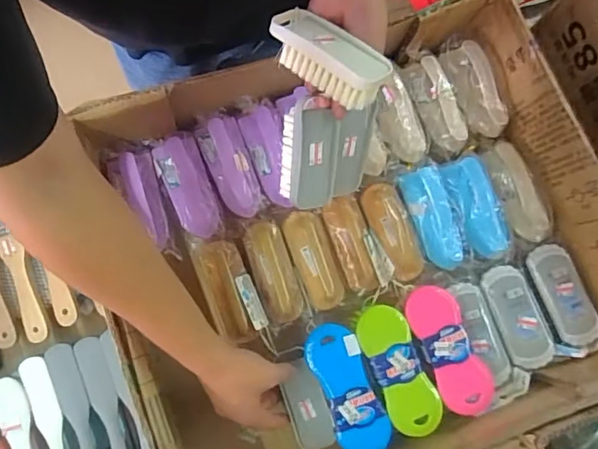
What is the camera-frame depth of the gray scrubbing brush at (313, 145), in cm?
53.2
